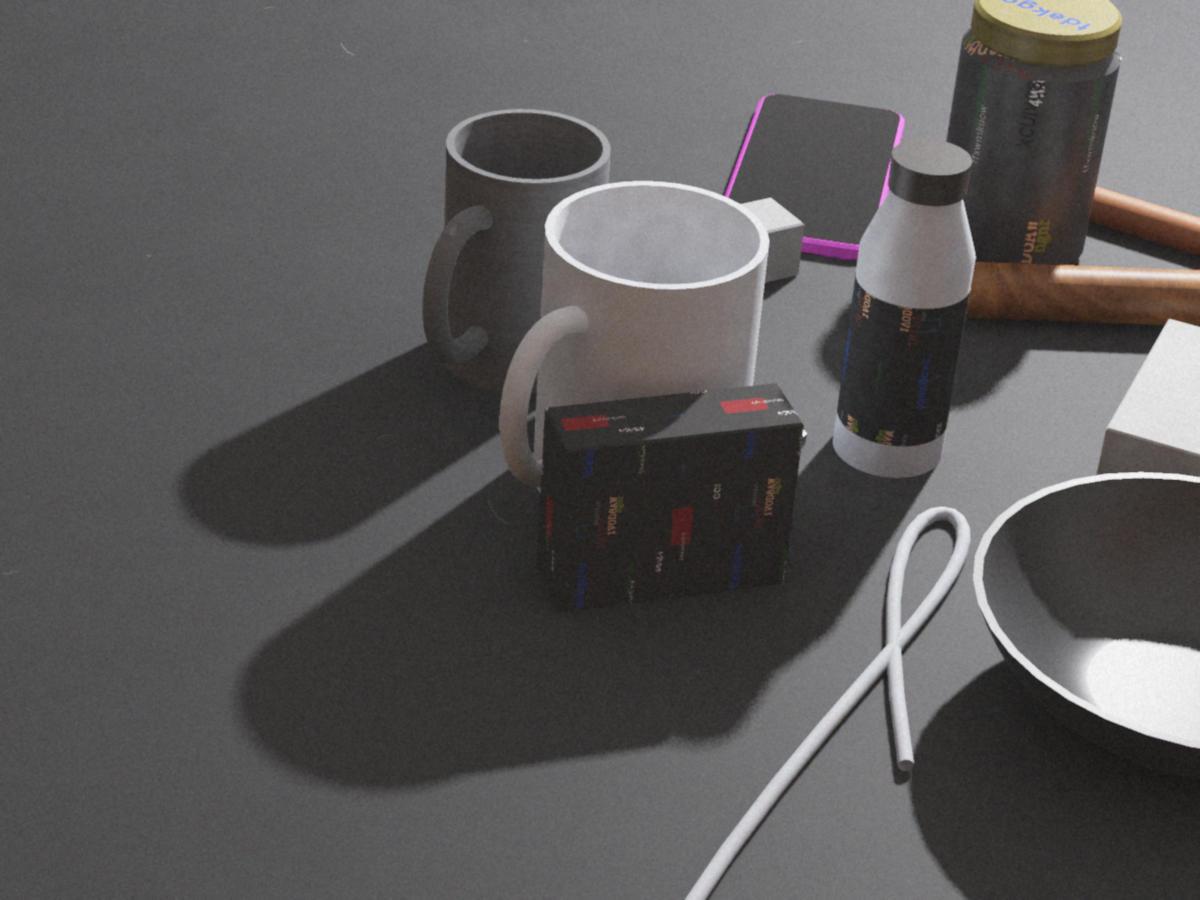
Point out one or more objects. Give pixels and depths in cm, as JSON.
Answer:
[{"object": "phone", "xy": [819, 167], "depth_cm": 113.6}, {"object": "mug", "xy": [501, 233], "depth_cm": 92.4}]

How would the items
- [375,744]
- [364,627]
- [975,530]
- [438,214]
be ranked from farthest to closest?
[438,214] > [975,530] > [364,627] > [375,744]

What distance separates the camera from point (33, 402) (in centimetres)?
93.7

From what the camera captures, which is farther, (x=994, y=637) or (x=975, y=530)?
(x=975, y=530)

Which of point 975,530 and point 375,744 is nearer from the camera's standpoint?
point 375,744

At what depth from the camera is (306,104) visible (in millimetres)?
1180

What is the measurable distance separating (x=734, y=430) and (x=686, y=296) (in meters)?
0.051

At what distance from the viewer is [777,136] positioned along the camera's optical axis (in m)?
1.162

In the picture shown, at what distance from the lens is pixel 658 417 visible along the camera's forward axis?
0.824 meters

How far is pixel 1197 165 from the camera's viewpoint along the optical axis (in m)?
1.182

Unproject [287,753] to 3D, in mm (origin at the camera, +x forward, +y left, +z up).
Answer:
(771, 103, -100)

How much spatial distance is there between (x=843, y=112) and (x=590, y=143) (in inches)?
10.70

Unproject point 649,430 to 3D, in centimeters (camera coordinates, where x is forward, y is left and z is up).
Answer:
(81.6, -1.7, 0.7)

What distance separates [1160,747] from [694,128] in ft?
1.729

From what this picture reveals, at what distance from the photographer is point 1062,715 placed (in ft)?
2.514

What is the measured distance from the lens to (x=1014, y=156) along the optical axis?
3.390 feet

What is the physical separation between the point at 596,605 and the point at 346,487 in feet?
0.390

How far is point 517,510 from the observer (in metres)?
0.895
